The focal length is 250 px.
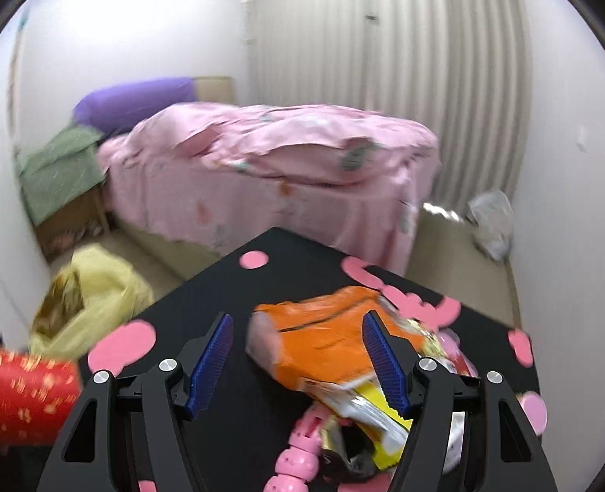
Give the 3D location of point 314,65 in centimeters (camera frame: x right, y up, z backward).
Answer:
(12.9, 175.2, -192.1)

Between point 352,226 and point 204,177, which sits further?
point 204,177

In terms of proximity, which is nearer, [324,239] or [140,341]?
[140,341]

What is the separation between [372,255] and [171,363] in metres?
0.442

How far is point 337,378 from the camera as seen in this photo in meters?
0.151

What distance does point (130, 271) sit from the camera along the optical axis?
304mm

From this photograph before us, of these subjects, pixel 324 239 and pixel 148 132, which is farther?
pixel 148 132

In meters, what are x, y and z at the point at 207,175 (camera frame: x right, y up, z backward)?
(-0.241, 0.182, -0.581)

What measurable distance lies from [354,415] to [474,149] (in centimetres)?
214.2

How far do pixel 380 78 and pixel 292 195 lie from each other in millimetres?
1946

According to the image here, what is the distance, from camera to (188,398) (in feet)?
0.196

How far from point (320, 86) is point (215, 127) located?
6.297ft

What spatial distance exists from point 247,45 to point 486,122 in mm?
2572

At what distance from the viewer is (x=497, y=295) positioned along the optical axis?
3.349 ft

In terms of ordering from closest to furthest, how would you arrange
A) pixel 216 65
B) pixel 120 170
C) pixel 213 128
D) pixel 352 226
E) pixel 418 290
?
pixel 418 290 → pixel 352 226 → pixel 213 128 → pixel 120 170 → pixel 216 65

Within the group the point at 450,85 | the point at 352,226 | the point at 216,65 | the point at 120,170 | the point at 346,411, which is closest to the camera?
the point at 346,411

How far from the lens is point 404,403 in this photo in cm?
6.1

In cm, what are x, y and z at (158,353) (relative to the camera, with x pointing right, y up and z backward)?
(-15.1, -11.2, -20.9)

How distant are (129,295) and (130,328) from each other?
0.059 metres

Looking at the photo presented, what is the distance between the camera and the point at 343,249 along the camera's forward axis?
17.55 inches

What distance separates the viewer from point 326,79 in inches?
76.54

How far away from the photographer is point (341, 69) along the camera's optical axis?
182.2 cm

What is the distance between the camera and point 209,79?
1.888 meters
